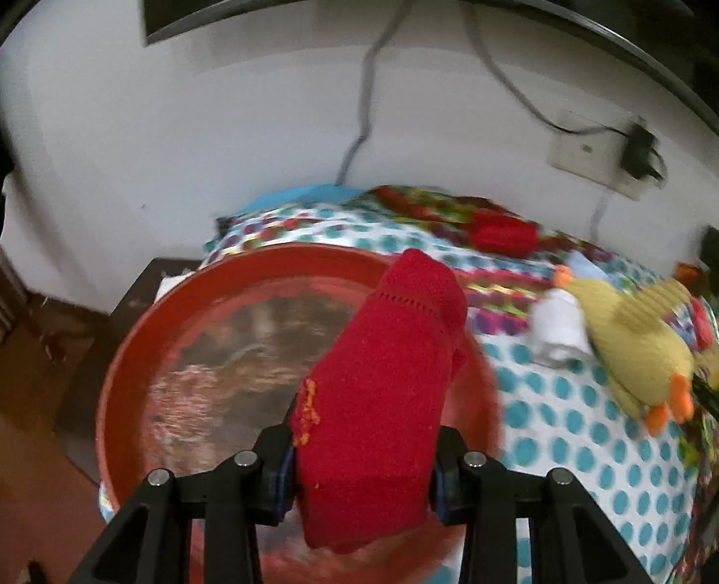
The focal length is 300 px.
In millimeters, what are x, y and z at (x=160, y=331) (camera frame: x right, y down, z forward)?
(-201, 35, 253)

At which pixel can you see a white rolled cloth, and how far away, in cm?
(558, 330), 22.5 cm

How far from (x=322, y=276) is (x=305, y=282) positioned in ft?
0.061

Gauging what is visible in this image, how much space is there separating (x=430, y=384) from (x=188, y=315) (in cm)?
28.2

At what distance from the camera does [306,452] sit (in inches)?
3.01

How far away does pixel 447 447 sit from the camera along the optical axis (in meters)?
0.079

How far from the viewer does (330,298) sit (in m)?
0.304

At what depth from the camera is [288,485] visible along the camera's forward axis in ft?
0.228

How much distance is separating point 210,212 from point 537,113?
55.3cm

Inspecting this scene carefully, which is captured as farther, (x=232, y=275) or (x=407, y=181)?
(x=407, y=181)

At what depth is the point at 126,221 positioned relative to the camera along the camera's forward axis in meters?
0.554

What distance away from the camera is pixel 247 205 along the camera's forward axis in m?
0.437

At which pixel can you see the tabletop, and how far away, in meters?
(560,432), 0.194 meters

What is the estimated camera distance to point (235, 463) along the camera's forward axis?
0.067m

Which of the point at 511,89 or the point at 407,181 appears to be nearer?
the point at 511,89

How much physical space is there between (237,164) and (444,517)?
19.67 inches

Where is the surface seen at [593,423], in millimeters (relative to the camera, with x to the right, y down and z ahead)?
(219, 116, 196)

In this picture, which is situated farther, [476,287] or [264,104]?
[264,104]

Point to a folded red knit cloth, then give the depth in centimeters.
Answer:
(384,394), 8.2 centimeters

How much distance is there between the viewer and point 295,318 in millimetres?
286

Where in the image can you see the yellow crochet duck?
(633, 345)

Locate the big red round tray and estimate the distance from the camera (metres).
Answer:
[124, 374], 0.204 metres
